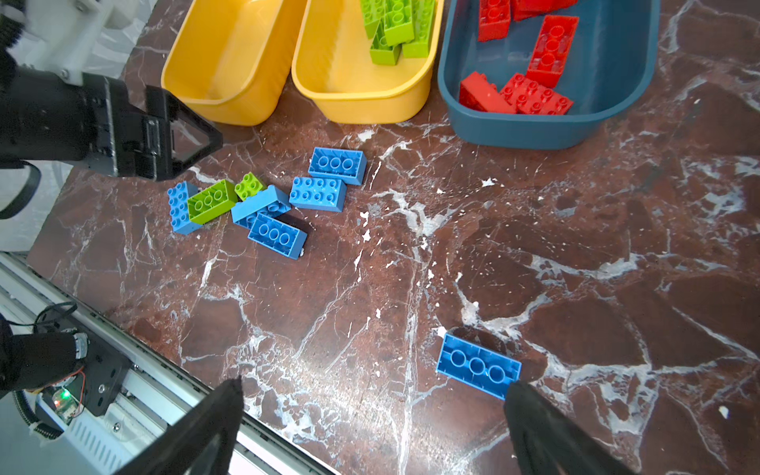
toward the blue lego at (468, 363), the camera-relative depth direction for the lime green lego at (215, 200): closer
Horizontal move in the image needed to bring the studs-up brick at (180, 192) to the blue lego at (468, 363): right.
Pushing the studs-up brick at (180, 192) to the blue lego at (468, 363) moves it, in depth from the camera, closer
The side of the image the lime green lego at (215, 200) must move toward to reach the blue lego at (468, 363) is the right.
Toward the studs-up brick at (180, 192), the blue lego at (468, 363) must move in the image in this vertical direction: up.
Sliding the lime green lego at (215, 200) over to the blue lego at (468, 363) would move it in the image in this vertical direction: down.
